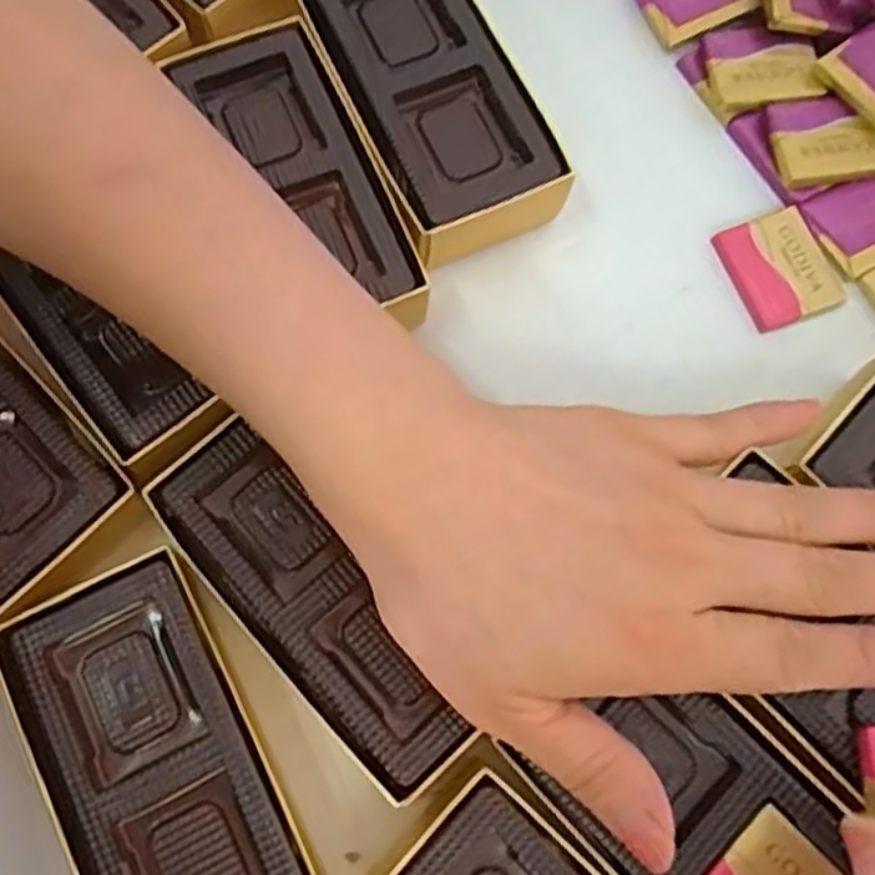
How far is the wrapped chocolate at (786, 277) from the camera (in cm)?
31.2
